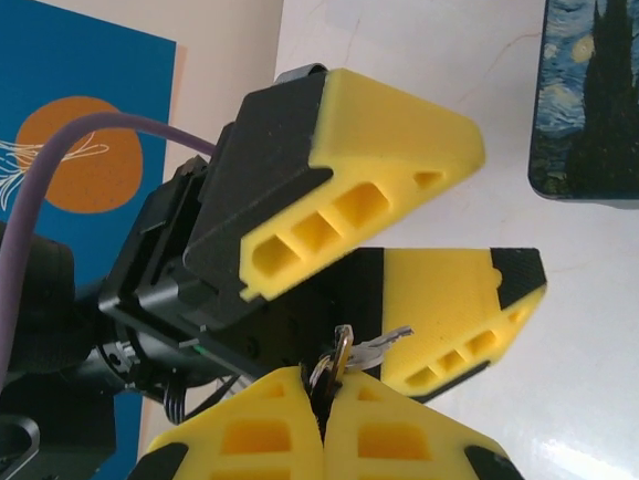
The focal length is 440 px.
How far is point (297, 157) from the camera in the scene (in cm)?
9.1

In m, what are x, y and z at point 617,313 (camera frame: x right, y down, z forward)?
(0.169, 0.042, 0.244)

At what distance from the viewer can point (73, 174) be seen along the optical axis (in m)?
0.599

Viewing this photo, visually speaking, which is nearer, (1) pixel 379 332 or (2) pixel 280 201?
(2) pixel 280 201

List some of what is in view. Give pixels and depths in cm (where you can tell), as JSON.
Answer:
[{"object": "starry-night painted box", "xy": [608, 85], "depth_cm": 18.7}, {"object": "small silvery key", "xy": [375, 346]}]

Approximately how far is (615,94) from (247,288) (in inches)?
7.09

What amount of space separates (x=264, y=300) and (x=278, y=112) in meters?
0.047

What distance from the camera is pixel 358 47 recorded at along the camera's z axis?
1.551 ft

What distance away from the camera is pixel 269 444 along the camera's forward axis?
73 mm

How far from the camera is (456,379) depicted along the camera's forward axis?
150mm

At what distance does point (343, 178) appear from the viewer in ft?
0.294

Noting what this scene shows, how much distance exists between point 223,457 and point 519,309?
0.342 ft

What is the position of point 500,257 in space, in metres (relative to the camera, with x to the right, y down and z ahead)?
(0.059, 0.006, 0.142)

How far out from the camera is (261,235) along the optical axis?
3.77 inches

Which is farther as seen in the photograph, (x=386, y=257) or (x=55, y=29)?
(x=55, y=29)

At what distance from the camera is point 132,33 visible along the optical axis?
2.015 feet

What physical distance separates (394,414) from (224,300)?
5.2cm

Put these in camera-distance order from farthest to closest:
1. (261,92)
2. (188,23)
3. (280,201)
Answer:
(188,23) → (261,92) → (280,201)
